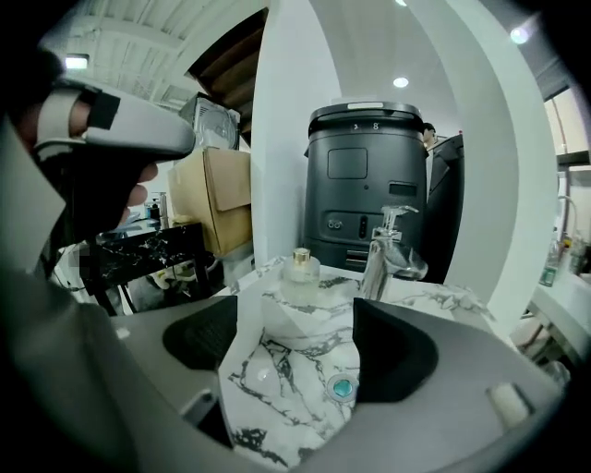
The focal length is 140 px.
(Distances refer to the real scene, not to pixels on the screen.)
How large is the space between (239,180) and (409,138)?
72.8 centimetres

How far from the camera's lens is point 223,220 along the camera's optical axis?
1.856 feet

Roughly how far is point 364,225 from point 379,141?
1.101ft

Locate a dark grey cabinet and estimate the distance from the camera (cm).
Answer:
(369, 186), 48.3 cm

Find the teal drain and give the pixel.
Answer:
(342, 389)

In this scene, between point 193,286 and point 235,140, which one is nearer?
point 193,286

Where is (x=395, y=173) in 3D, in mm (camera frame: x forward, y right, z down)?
(436, 374, -231)

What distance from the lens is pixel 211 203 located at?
51.3cm

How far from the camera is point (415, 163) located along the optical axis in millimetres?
406

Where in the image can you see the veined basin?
[278,407]

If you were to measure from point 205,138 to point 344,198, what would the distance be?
1.315 meters

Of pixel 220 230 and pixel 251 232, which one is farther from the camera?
pixel 251 232

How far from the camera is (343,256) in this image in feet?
1.906

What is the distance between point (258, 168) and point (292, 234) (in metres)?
0.437

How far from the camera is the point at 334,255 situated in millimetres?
600

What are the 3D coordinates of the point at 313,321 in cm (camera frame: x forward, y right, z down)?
(21.5, 3.0, 14.6)

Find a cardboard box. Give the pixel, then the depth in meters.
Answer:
(223,199), 0.518 meters

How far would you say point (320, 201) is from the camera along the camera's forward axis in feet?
1.957

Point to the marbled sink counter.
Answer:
[442, 300]

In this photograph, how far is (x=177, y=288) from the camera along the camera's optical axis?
30.10 inches

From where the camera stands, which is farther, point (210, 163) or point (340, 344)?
point (210, 163)

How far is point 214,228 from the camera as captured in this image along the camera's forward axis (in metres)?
0.550

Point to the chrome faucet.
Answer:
[385, 252]
